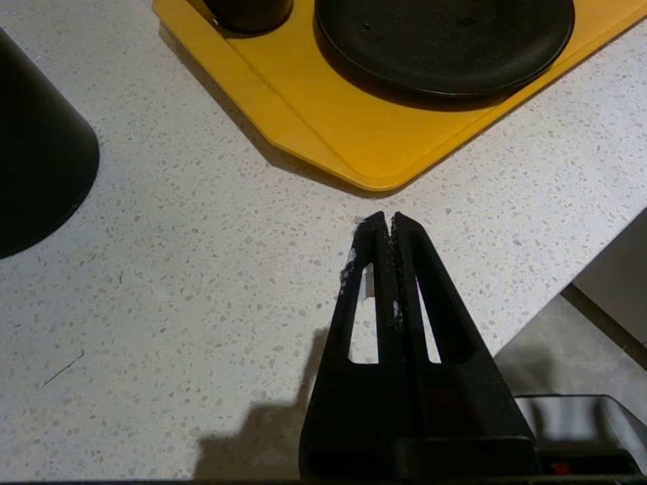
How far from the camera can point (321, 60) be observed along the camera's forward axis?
342 mm

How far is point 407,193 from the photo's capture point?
0.947 feet

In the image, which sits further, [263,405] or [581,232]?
[581,232]

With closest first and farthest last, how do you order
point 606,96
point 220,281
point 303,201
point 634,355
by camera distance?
point 220,281
point 303,201
point 606,96
point 634,355

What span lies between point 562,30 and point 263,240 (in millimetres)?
276

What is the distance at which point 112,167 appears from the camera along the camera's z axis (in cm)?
31.2

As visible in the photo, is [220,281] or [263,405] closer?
[263,405]

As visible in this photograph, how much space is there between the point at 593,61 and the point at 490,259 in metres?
0.200

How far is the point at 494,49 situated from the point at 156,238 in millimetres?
281

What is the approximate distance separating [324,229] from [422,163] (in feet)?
0.250

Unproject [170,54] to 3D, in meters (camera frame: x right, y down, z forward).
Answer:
(-0.121, -0.150, 0.359)

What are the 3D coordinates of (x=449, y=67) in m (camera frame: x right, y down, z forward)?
(0.093, -0.131, 0.324)

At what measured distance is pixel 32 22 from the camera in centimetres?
38.4

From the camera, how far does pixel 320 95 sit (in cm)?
32.7

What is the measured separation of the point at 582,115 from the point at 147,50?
13.35 inches

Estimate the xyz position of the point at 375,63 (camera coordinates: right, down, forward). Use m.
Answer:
(0.038, -0.131, 0.323)

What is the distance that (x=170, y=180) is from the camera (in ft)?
0.997

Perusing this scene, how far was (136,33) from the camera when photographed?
372mm

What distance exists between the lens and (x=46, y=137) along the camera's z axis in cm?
27.3

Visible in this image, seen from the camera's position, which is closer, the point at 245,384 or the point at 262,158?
the point at 245,384

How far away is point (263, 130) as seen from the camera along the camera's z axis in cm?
28.1

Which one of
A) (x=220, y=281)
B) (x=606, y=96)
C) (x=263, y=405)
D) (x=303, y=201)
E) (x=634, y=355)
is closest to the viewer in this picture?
(x=263, y=405)

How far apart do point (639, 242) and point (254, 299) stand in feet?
2.669
